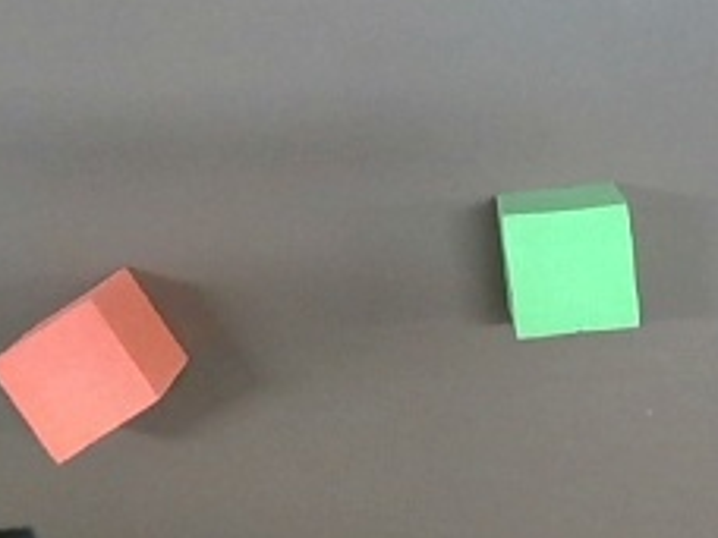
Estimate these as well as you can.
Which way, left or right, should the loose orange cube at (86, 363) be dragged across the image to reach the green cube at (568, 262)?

Right

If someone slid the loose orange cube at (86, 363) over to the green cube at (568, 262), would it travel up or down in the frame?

Up

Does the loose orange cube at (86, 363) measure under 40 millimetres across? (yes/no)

No

